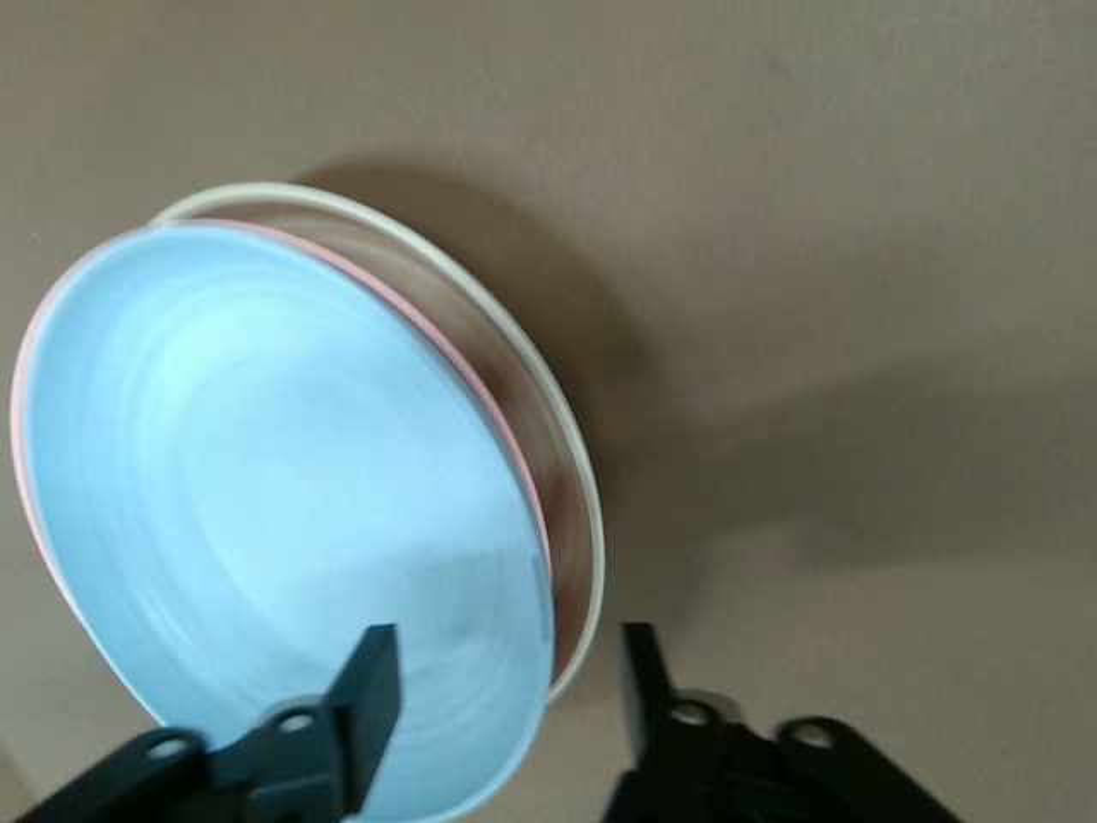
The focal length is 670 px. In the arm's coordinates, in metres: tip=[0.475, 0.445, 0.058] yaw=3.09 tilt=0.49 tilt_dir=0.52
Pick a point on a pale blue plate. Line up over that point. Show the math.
Pale blue plate: pixel (264, 475)
Where the gripper would land: (537, 615)
Offset right in the picture ≈ -0.100 m
Offset up in the picture ≈ 0.020 m
Picture right, in the arm's axes = (cos(yaw), sin(yaw)) = (cos(3.09), sin(3.09)) = (-0.999, 0.052)
Picture up, in the arm's axes = (-sin(yaw), cos(yaw)) = (-0.052, -0.999)
Move = offset right × picture right + offset up × picture up = -0.100 × (-0.999, 0.052) + 0.020 × (-0.052, -0.999) = (0.099, -0.025) m
New position = tip + move = (0.475, 0.445) + (0.099, -0.025) = (0.574, 0.420) m
Length of the move = √(0.099² + (-0.025)²) = 0.102 m
Lined up already (within 0.02 m)? 0.102 ≥ 0.02, so no
